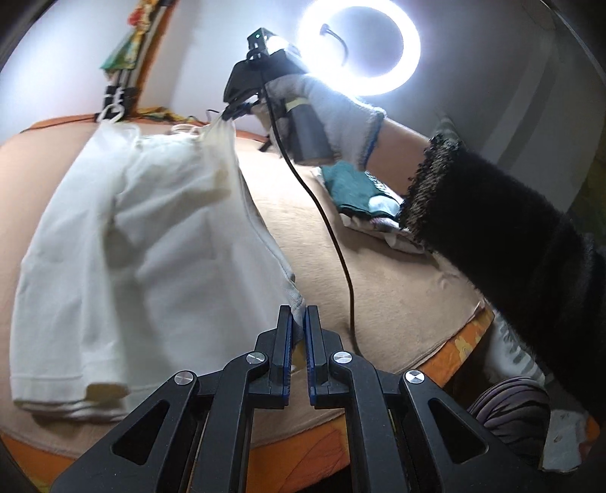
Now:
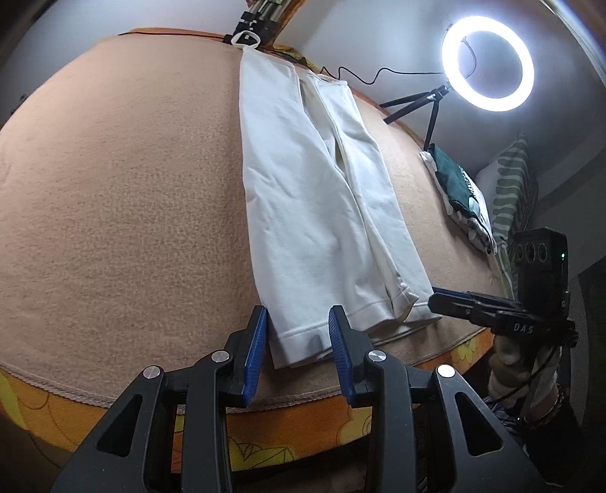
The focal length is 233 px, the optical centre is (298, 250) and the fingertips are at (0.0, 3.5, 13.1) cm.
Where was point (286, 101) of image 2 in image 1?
[106, 168]
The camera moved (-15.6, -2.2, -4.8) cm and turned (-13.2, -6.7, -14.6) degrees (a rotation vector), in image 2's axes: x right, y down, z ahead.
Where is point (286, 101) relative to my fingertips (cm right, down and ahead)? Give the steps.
In image 1: (106, 168)
Lens distortion: too large to triangulate
Depth ≈ 22.0 cm
Right of the camera ≈ -1.3 cm
Down from the camera ≈ -16.5 cm
Offset = (right, down, depth) − fingertips = (-1.3, -16.5, 22.0) − (0.0, 3.5, 13.1) = (-1.3, -20.0, 8.9) cm
Between the fingers? no
